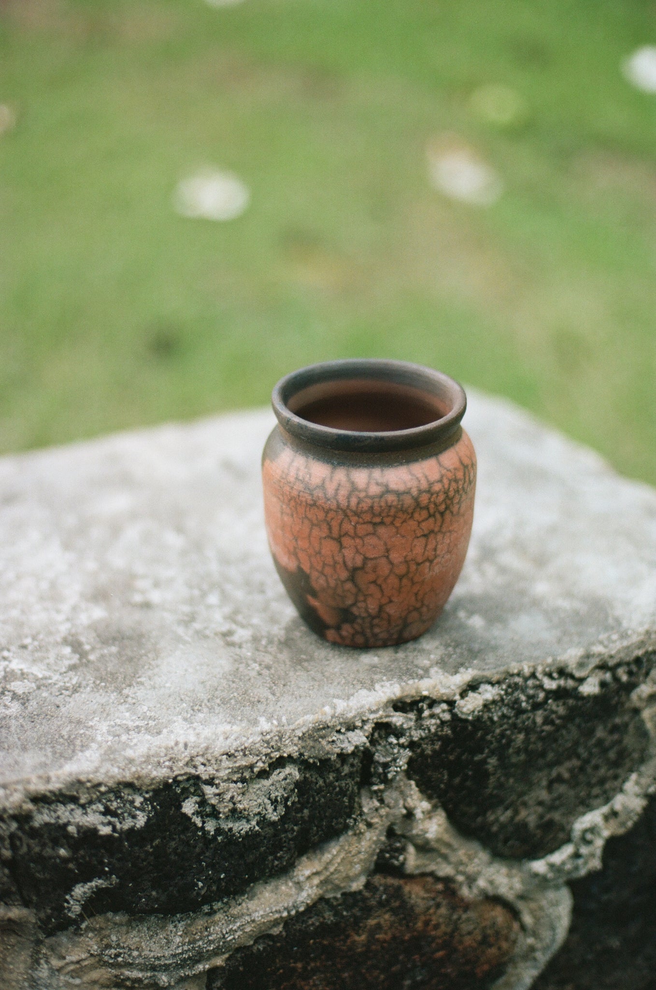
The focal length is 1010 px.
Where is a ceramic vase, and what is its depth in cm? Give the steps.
Pixel: (369, 497)
Opposite edges: (367, 360), (369, 646)
Apparent size = sqrt((369 - 367)**2 + (646 - 360)**2) = 286 px
True size ~ 11.4 cm
Distance from the camera = focal length * true size / apparent size = 1010 * 11.4 / 286 = 40.3 cm
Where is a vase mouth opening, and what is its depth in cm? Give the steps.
Pixel: (369, 404)
Opposite edges: (272, 402), (464, 406)
Apparent size = sqrt((464 - 272)**2 + (406 - 402)**2) = 192 px
True size ~ 8.4 cm
Distance from the camera = focal length * true size / apparent size = 1010 * 8.4 / 192 = 44.2 cm
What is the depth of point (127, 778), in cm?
37.4
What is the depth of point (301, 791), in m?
0.397
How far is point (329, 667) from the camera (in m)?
0.421
